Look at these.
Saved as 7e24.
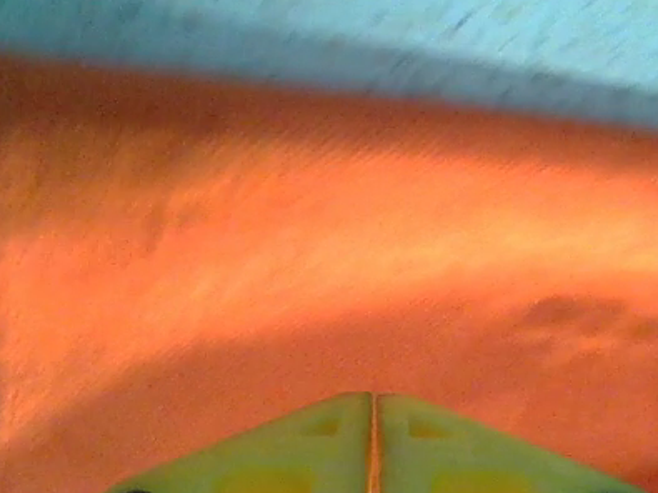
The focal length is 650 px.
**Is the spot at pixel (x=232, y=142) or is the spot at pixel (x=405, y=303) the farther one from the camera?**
spot at pixel (x=405, y=303)

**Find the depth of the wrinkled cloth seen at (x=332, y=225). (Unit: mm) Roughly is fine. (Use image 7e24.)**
138

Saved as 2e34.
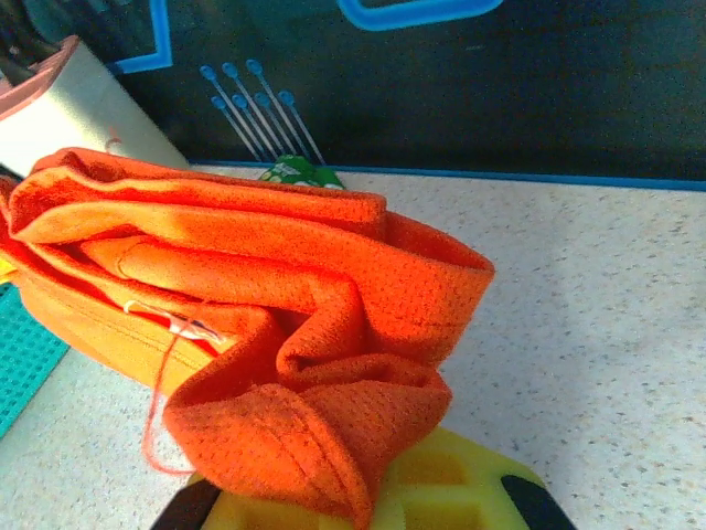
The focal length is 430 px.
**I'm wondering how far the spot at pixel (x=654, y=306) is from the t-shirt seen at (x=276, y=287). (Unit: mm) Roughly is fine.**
292

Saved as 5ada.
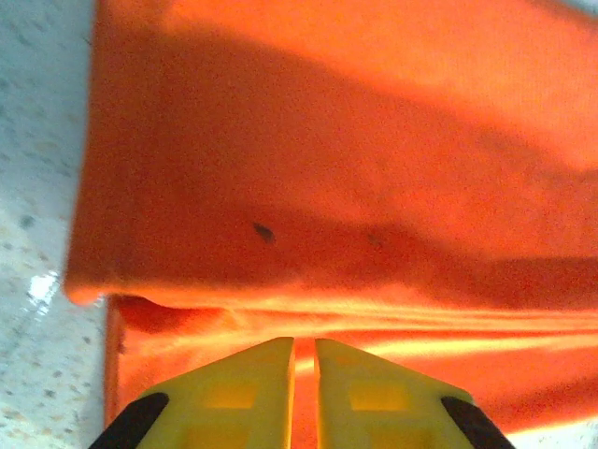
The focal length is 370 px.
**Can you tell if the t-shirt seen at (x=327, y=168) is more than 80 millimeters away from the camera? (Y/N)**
Y

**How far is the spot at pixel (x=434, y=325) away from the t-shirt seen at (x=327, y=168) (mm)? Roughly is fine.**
93

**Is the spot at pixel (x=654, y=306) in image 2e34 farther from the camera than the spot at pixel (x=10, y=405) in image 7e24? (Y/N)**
Y

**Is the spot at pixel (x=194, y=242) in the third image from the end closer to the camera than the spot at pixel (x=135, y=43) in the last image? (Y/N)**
N

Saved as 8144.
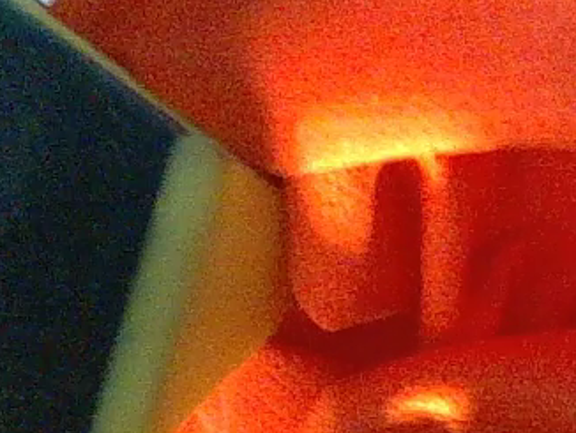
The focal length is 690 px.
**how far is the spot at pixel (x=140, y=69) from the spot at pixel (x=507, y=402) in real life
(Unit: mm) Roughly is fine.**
50

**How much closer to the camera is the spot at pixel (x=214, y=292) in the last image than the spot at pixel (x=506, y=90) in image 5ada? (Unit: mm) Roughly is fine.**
85

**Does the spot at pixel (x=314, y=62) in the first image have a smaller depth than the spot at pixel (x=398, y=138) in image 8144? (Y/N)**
N

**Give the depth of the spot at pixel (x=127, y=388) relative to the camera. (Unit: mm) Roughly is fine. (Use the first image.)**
143

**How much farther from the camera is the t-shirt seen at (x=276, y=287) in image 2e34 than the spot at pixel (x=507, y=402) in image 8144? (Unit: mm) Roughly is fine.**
24

